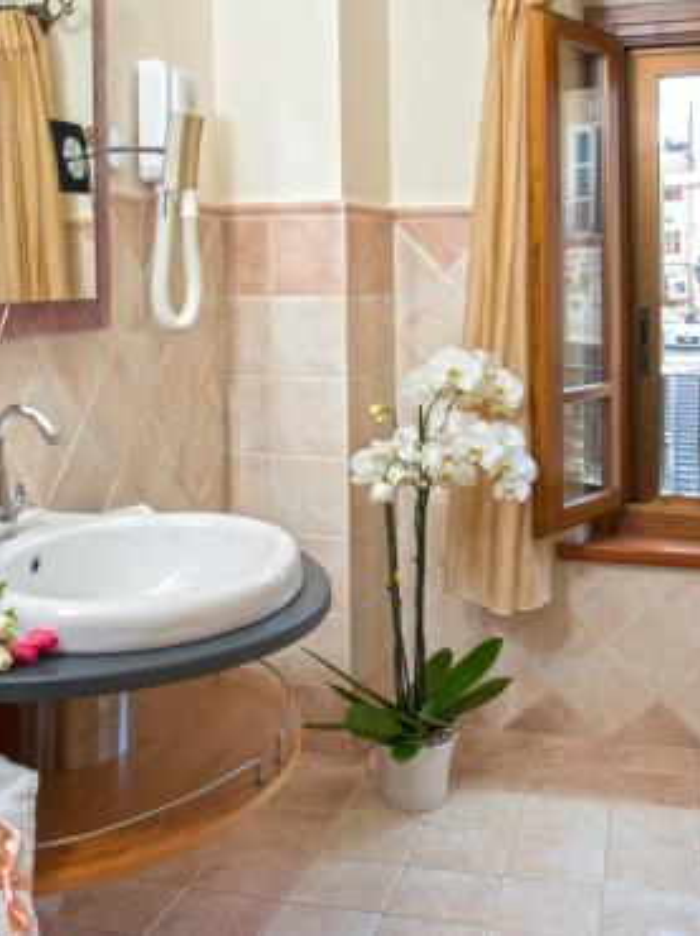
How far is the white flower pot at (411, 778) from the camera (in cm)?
299.8
